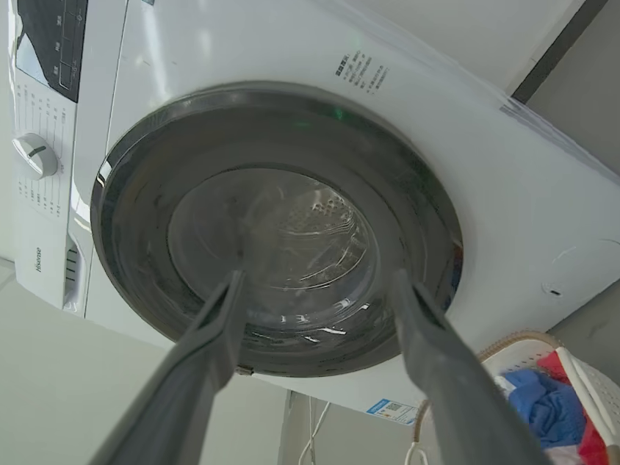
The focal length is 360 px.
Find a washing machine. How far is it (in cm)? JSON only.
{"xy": [253, 134], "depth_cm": 37.3}
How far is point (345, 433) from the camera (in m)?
1.15
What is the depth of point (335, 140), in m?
0.37
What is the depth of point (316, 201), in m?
0.49
